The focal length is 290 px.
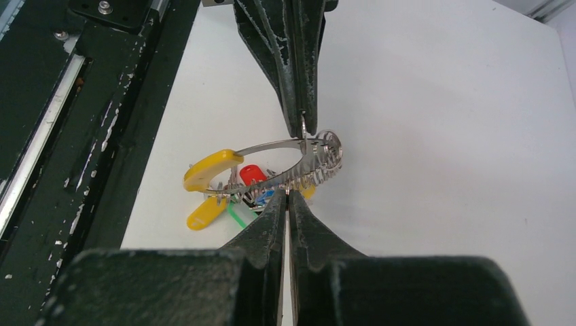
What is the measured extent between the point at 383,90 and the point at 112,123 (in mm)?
345

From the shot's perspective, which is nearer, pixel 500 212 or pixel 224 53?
pixel 224 53

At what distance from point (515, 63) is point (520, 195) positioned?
0.870 ft

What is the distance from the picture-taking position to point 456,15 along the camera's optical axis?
53.1 cm

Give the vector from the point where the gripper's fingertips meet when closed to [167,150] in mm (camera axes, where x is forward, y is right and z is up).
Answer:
(154, -126, 30)

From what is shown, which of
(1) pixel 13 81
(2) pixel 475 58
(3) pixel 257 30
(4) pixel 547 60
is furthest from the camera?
(4) pixel 547 60

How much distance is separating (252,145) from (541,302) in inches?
17.49

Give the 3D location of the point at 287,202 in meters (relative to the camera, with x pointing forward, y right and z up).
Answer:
(0.127, -0.001, -0.017)

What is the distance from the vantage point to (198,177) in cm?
17.8

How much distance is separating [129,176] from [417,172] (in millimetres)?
349

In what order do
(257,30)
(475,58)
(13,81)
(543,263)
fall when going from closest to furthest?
(257,30) → (13,81) → (543,263) → (475,58)

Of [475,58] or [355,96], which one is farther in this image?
[475,58]

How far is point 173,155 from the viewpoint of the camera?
0.995ft

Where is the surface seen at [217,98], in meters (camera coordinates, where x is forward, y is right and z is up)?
(0.338, -0.085, 0.074)

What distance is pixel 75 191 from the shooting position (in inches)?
10.43

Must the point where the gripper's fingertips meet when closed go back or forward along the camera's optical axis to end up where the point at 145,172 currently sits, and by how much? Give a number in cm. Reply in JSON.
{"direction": "forward", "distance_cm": 14.1}

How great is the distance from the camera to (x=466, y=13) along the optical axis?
543mm

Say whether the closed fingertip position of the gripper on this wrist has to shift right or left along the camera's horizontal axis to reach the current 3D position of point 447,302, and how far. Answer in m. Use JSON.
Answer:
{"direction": "right", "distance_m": 0.018}

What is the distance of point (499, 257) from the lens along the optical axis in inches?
15.62

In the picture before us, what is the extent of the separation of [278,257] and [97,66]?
0.33 metres

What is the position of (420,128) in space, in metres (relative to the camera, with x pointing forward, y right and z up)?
(0.422, 0.189, 0.050)

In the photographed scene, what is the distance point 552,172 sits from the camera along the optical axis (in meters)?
0.48

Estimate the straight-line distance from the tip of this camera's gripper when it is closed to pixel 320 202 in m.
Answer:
0.20

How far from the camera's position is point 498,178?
17.37 inches

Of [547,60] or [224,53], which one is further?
[547,60]

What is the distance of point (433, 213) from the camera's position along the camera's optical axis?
0.38 meters

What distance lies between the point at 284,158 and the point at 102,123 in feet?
0.62
